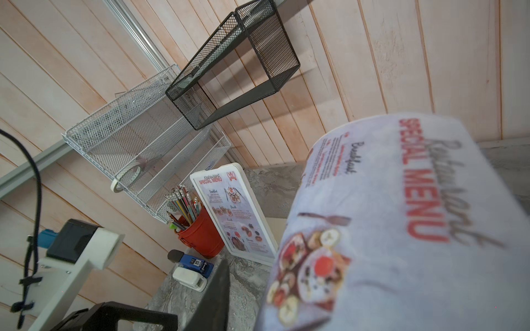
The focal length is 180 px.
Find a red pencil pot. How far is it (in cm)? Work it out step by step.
Location: (199, 237)
Endpoints: (192, 223), (217, 254)
Size in pixels = √((217 − 192)² + (254 − 223)²) = 40 px
Actual size ≈ 11.2 cm
Distance from the camera = focal length × actual size / size in pixels = 180 × 11.2 / 40 = 50.4 cm
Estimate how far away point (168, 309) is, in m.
0.478
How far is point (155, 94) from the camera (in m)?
0.558
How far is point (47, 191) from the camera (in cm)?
46.9
